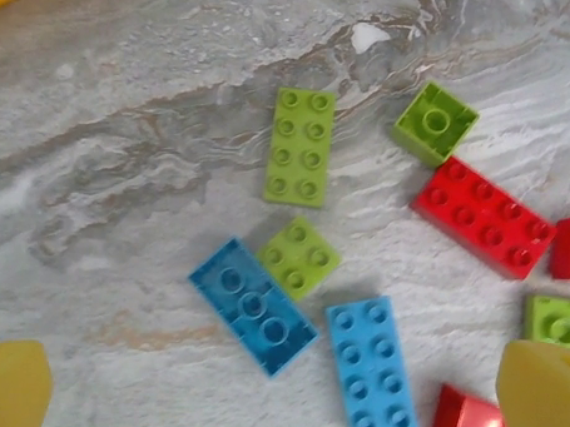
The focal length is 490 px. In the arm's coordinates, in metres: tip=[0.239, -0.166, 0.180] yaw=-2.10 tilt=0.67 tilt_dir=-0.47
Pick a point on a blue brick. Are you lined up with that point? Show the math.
Blue brick: pixel (257, 311)
Going straight down, the gripper lands at: (286, 324)
Error right in the image: about -0.014 m
Error up in the image: about 0.006 m
Image right, in the arm's axes = (cos(yaw), sin(yaw)) = (cos(-2.10), sin(-2.10)) = (-0.505, -0.863)
Image up, in the arm's axes = (-sin(yaw), cos(yaw)) = (0.863, -0.505)
Move = error right * image right + error up * image up = -0.014 * (-0.505, -0.863) + 0.006 * (0.863, -0.505) = (0.012, 0.009) m
Target = tip + move = (0.239, -0.166) + (0.012, 0.009) = (0.251, -0.157) m
Distance to move = sqrt(0.012^2 + 0.009^2) = 0.015 m
Lined up (within 0.02 m)? 0.015 < 0.02, so yes
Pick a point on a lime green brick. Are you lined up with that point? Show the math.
Lime green brick: pixel (300, 258)
Going straight down, the gripper lands at: (286, 324)
Error right in the image: about 0.007 m
Error up in the image: about 0.032 m
Image right, in the arm's axes = (cos(yaw), sin(yaw)) = (cos(-2.10), sin(-2.10)) = (-0.505, -0.863)
Image up, in the arm's axes = (-sin(yaw), cos(yaw)) = (0.863, -0.505)
Move = error right * image right + error up * image up = 0.007 * (-0.505, -0.863) + 0.032 * (0.863, -0.505) = (0.024, -0.022) m
Target = tip + move = (0.239, -0.166) + (0.024, -0.022) = (0.263, -0.188) m
Distance to move = sqrt(0.024^2 + (-0.022)^2) = 0.033 m
Lined up (within 0.02 m)? 0.033 >= 0.02, so no
